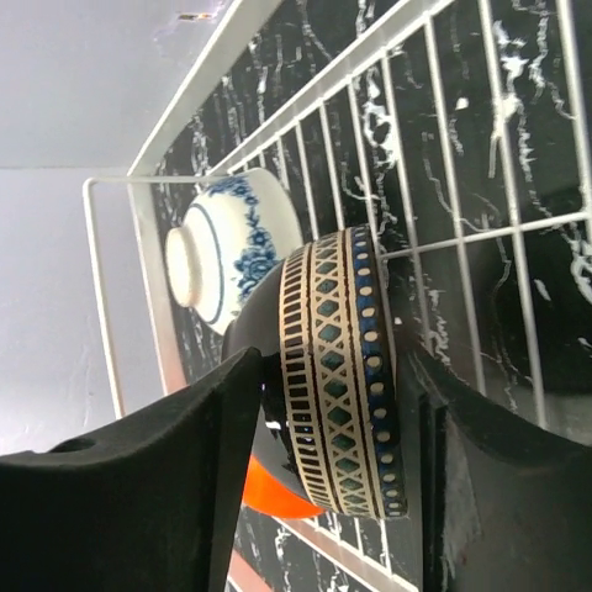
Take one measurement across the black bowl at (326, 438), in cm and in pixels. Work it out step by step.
Actual size ~ 8.5 cm
Edge pixels: (295, 251), (324, 507)
Apparent size = sqrt((324 - 295)**2 + (507 - 251)**2) = 258 px
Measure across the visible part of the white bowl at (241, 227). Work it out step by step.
Actual size ~ 9.7 cm
Edge pixels: (176, 301), (280, 186)
Apparent size = sqrt((280 - 176)**2 + (301 - 186)**2) = 155 px
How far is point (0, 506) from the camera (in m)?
0.040
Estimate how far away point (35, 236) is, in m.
0.673
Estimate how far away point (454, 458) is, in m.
0.076
